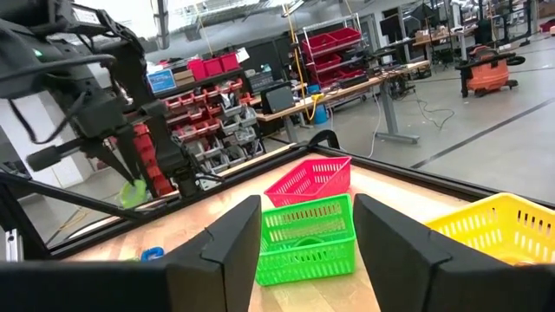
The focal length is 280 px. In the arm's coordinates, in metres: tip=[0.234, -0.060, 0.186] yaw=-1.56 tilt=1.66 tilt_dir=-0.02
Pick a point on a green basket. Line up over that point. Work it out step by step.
Green basket: at (303, 236)
Where the gripper would land: below the picture
Gap right in the picture ≈ -0.031 m
Gap up in the picture ≈ 0.287 m
Picture right, in the arm's axes = (cos(yaw), sin(yaw)) = (cos(-1.56), sin(-1.56)) = (0.011, -1.000)
Picture up, in the arm's axes = (-sin(yaw), cos(yaw)) = (1.000, 0.011)
Move = gap right × picture right + gap up × picture up = -0.031 × (0.011, -1.000) + 0.287 × (1.000, 0.011) = (0.287, 0.034) m
Target = tip + move = (0.234, -0.060) + (0.287, 0.034) = (0.521, -0.026) m
Length of the move = √(0.287² + 0.034²) = 0.289 m
Lined up already (within 0.02 m)? 0.289 ≥ 0.02, so no
